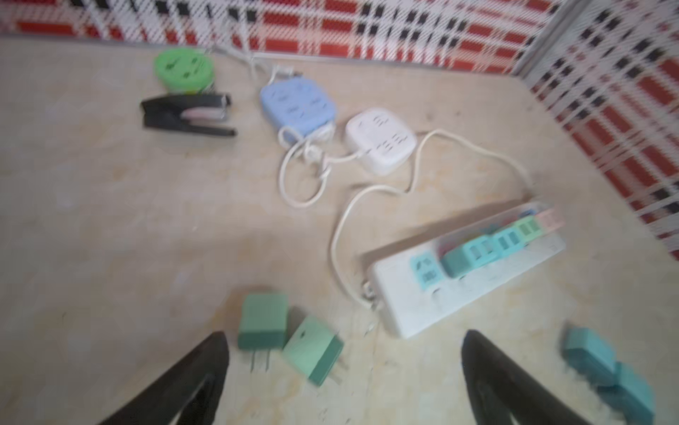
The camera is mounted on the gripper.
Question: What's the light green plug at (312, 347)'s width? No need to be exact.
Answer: Just about 4 centimetres.

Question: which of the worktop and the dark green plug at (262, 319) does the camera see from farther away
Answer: The more distant is the worktop.

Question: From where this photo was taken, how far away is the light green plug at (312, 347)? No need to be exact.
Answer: The depth is 22 centimetres.

